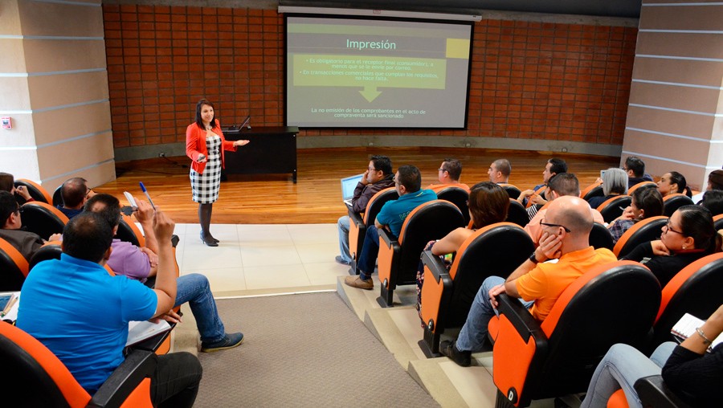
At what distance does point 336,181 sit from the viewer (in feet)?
25.6

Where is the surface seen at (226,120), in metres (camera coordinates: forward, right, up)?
(8.95, -2.04, 1.25)

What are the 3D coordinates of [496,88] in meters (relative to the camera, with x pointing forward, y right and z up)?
(9.85, 2.25, 1.91)

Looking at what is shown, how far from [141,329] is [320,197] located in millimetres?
4787

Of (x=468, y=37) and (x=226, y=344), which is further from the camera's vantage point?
(x=468, y=37)

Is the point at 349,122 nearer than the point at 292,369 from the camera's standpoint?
No

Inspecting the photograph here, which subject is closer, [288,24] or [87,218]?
[87,218]

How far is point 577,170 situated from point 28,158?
7333 millimetres

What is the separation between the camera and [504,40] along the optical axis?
9.61 m

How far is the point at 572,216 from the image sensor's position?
2219mm

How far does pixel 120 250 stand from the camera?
8.98 feet

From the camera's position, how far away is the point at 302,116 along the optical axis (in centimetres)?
933

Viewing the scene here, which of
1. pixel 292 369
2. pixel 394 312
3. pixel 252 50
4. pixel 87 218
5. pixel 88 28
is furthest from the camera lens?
pixel 252 50

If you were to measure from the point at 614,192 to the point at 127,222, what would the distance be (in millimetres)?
3291

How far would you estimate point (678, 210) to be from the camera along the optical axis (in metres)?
2.55

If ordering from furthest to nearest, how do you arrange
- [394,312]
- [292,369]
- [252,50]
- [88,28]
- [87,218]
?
[252,50] > [88,28] > [394,312] > [292,369] > [87,218]

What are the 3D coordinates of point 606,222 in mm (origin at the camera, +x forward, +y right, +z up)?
(3998, 1653, -122)

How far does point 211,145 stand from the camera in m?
5.20

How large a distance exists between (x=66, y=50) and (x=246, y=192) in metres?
2.54

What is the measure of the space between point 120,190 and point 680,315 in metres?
6.44

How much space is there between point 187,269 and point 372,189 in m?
1.66

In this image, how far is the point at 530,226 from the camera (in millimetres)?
3092

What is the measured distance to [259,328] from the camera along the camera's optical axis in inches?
136
